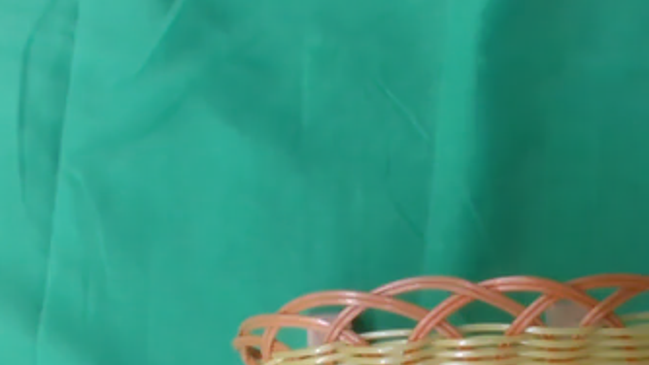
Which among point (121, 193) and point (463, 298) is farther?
point (121, 193)

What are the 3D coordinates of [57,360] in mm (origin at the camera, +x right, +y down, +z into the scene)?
(-131, 87, 438)

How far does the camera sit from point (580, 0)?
1.429ft

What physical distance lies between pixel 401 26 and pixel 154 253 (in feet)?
0.547

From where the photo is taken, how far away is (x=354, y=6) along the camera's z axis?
436mm

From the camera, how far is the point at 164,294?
0.438 metres

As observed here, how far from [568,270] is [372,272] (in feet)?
0.324

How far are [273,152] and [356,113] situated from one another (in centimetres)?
4.6

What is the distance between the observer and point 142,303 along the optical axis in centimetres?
43.8

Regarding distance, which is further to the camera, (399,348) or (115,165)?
(115,165)

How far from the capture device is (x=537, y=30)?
436mm

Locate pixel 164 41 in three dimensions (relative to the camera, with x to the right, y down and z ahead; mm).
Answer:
(-79, -70, 436)

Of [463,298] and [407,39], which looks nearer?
[463,298]

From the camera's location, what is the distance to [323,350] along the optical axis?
317 millimetres

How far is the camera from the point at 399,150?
17.22 inches

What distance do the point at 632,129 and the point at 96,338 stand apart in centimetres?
28.7

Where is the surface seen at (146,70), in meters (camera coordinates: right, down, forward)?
(-0.088, -0.055, 0.436)

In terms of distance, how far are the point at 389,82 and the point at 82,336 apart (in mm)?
197

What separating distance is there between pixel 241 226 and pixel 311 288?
47 mm

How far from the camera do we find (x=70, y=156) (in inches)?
17.21

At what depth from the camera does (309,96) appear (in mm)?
437
